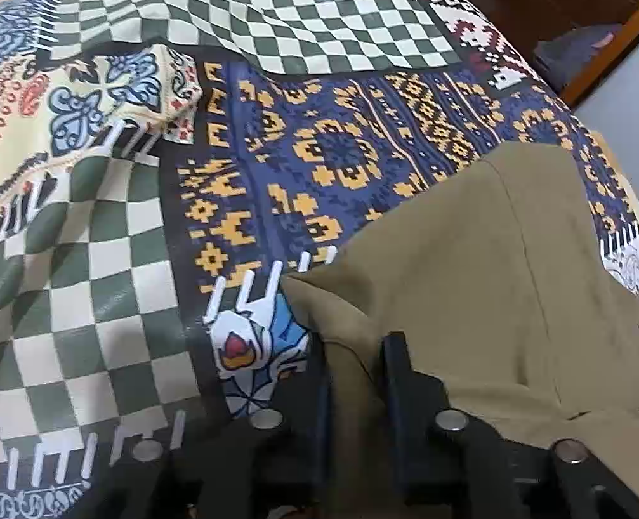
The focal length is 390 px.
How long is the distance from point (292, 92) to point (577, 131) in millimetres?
197

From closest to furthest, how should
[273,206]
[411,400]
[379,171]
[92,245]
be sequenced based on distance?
[411,400], [92,245], [273,206], [379,171]

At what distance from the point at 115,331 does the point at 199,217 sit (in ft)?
0.156

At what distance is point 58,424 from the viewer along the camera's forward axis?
9.0cm

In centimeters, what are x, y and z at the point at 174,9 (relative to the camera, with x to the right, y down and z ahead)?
(-7.3, -11.8, 15.1)

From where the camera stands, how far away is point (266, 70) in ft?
0.625

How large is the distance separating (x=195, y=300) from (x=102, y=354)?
0.113 ft

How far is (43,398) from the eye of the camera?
0.295 ft

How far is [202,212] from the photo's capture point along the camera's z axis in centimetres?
13.0

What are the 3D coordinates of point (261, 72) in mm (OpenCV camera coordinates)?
(-32, -97, 186)

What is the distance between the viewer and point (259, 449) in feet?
0.237

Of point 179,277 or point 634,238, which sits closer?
point 179,277

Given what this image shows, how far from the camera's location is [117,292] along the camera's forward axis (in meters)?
0.108

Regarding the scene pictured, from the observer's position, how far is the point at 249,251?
12.9 centimetres

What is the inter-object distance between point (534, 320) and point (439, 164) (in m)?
0.089

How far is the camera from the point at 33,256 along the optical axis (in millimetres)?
94

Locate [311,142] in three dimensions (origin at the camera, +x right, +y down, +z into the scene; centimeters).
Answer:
(-0.4, -4.9, 15.9)

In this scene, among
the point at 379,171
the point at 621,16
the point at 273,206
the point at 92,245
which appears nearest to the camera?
the point at 92,245

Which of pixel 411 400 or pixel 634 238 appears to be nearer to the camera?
pixel 411 400

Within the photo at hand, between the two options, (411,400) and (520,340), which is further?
(520,340)

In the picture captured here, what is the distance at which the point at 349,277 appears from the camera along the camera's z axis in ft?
0.390

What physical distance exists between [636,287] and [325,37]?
25.7 cm

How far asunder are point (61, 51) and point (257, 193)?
0.347 feet
